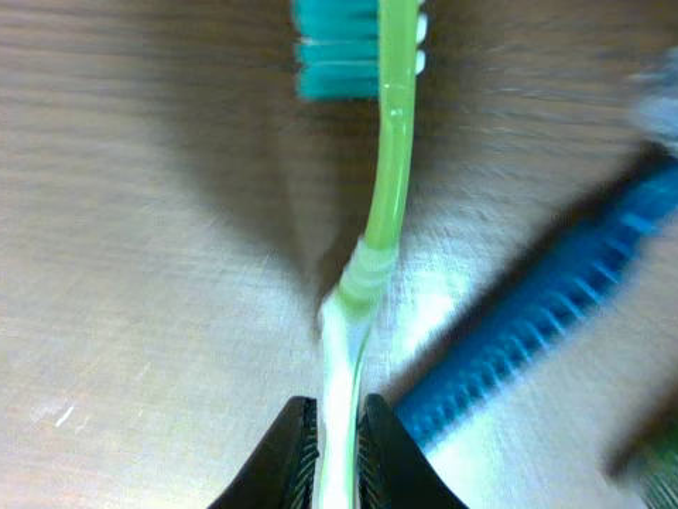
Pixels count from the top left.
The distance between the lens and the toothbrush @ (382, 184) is 8.7 cm.
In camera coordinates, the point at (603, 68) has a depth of 7.7 cm.
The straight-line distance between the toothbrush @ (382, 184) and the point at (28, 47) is 7.0 cm.
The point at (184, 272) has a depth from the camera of 10.7 cm.
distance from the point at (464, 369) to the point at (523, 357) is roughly 1.3 cm
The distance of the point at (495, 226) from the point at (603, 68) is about 3.3 cm.
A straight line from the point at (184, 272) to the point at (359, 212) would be 4.4 cm long.
